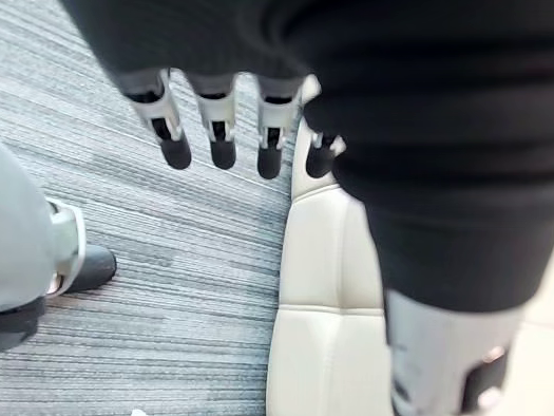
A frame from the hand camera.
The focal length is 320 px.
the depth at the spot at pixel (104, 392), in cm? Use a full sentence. From where the picture was taken, the spot at pixel (104, 392) is about 43.0 centimetres away.
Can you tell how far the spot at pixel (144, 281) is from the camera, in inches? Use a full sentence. The spot at pixel (144, 281) has a depth from the camera of 19.4 inches.
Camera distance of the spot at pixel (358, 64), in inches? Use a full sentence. Relative to the camera, the spot at pixel (358, 64) sits at a depth of 1.8 inches.
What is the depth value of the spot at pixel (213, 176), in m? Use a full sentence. In this image, the depth of the spot at pixel (213, 176) is roughly 0.599 metres.
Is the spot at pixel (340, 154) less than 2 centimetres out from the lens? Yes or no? No
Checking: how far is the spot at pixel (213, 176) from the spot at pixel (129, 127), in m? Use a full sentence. The Euclidean distance from the spot at pixel (213, 176) to the spot at pixel (129, 127) measures 0.163 metres.
